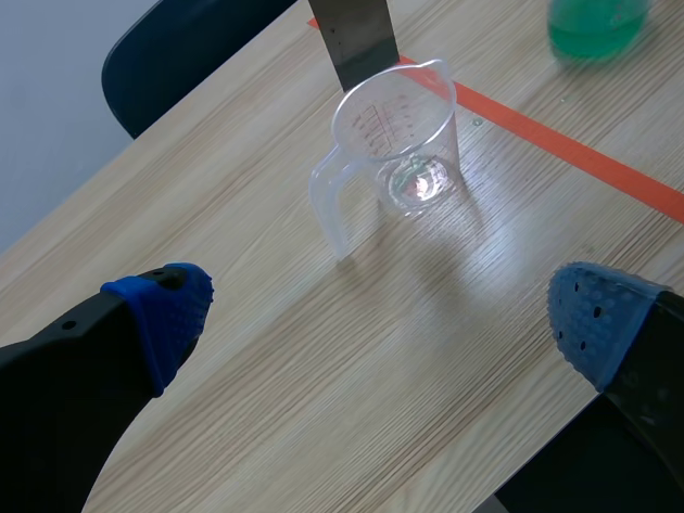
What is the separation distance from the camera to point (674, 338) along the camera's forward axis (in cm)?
7.5

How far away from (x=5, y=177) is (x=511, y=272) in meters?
0.784

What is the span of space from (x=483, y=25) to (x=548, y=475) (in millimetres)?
416

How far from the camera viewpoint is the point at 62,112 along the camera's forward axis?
30.77 inches

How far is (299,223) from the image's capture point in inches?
15.95

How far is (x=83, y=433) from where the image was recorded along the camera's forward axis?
7.4 cm

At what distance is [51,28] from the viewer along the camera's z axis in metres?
0.703

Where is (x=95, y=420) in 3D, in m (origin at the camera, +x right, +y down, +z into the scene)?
(-0.045, 0.030, 0.076)

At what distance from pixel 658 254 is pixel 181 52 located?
61.4 cm

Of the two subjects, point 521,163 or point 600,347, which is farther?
point 521,163

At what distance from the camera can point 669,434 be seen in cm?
7.7

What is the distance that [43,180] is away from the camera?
2.466ft

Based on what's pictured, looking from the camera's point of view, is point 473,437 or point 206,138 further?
point 206,138

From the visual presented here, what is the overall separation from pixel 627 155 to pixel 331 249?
0.786 feet

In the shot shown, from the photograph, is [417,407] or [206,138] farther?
[206,138]

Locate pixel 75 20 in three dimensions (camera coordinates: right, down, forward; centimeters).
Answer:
(-44.0, -39.1, 71.0)

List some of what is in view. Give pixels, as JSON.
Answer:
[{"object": "strip", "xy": [354, 34]}, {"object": "green beaker", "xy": [594, 23]}, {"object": "clear beaker", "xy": [397, 138]}]

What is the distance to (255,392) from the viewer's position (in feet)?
1.110
